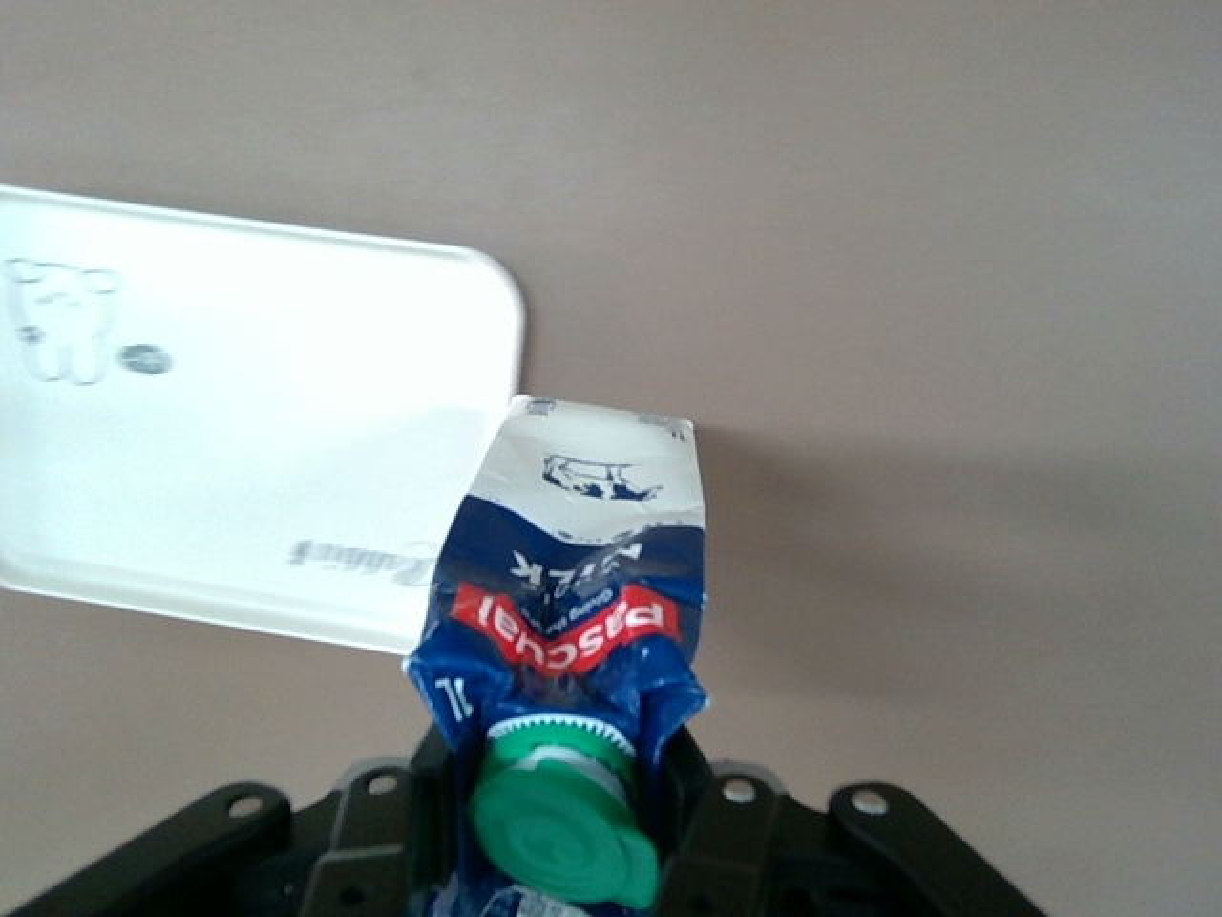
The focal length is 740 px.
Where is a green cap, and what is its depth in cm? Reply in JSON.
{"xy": [548, 810], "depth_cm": 11.8}
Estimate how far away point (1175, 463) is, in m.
0.364
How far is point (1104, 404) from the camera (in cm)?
36.0
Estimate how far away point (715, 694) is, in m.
0.412
